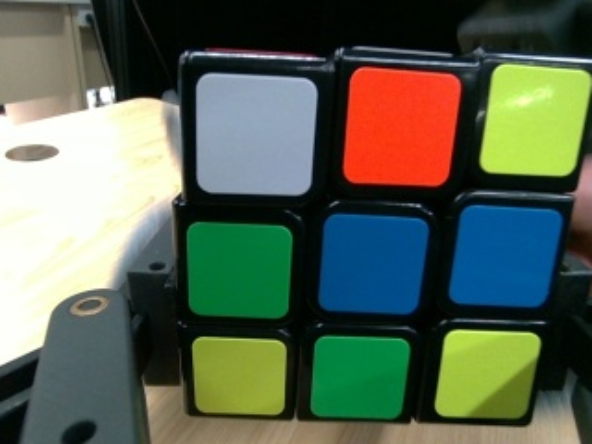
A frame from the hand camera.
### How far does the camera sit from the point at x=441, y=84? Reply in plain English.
I'd say 6.1 centimeters.

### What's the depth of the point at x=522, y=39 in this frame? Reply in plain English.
I'd estimate 14.4 centimeters.

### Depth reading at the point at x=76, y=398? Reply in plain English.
5.1 centimeters.

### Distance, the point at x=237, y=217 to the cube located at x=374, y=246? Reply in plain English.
About 2.4 centimeters.

